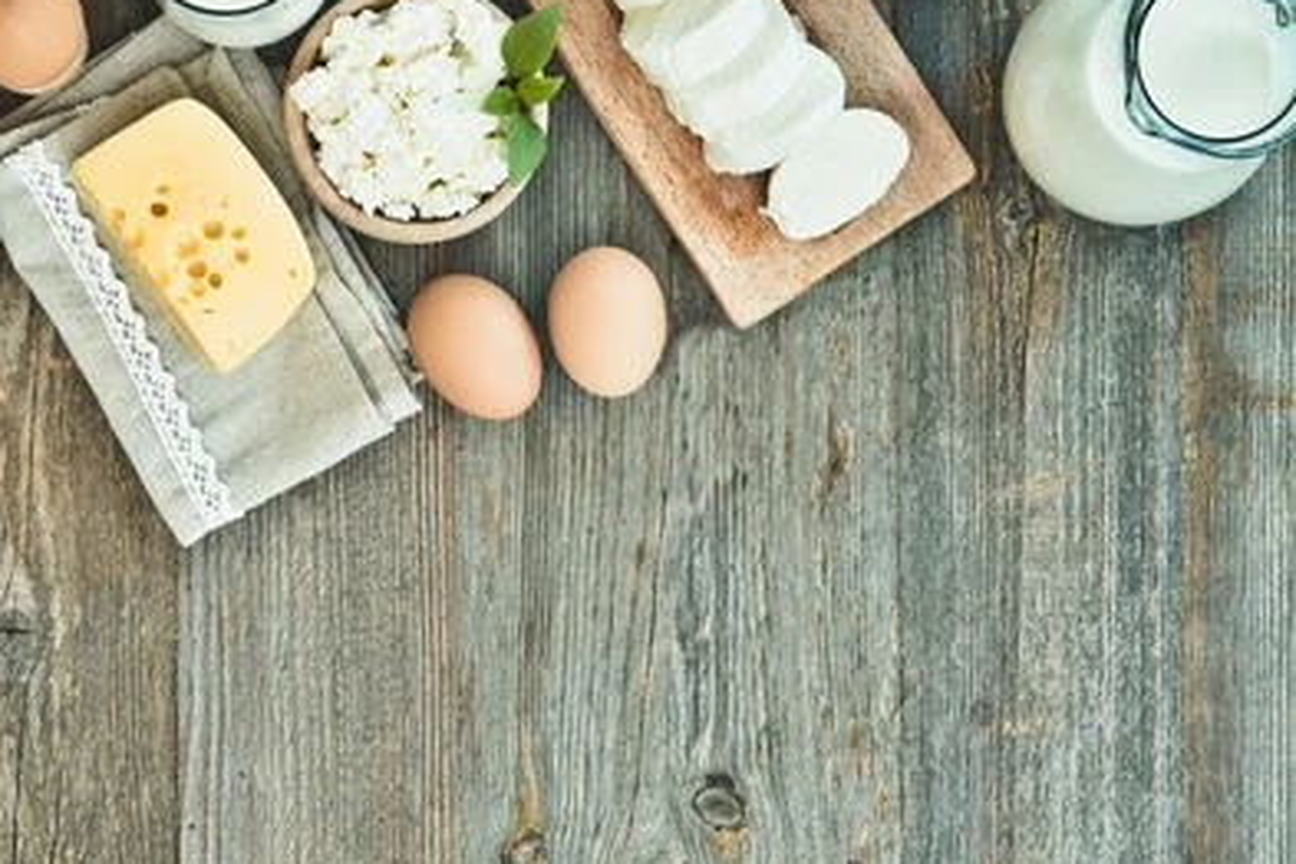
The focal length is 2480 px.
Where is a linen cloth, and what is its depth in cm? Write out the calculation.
Position in the image: (130, 324)
Edges: (64, 87), (308, 476)
Size in the image = sqrt((308 - 64)^2 + (476 - 87)^2) = 459 px
Real size ≈ 17.9 cm
Depth = focal length * real size / size in the image = 2480 * 17.9 / 459 = 96.7 cm
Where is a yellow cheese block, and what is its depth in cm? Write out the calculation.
Position in the image: (199, 229)
Edges: (130, 130), (275, 334)
Size in the image = sqrt((275 - 130)^2 + (334 - 130)^2) = 250 px
Real size ≈ 9.5 cm
Depth = focal length * real size / size in the image = 2480 * 9.5 / 250 = 94.2 cm
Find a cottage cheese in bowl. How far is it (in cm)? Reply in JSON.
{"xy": [410, 107], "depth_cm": 92.5}
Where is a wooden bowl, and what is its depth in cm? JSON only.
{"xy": [324, 183], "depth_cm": 95.0}
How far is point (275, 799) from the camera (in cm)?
100.0
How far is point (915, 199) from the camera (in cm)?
96.9
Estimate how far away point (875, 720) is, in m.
0.998
